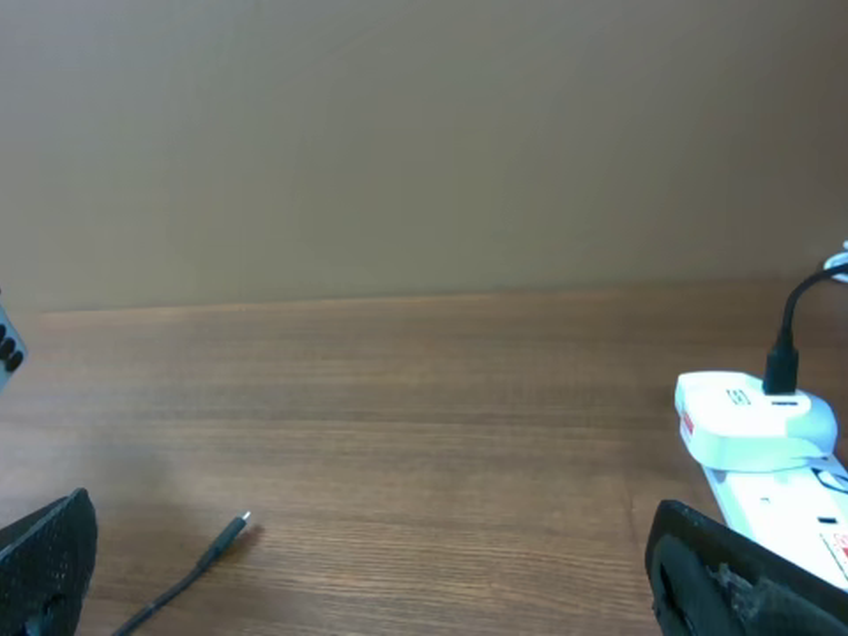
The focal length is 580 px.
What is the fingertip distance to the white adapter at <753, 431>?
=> About 28.1 cm
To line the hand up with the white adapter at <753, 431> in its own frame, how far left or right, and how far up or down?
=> Right 19.6 cm, down 10.6 cm
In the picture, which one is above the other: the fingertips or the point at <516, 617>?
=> The fingertips
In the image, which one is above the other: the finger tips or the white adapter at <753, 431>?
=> The white adapter at <753, 431>
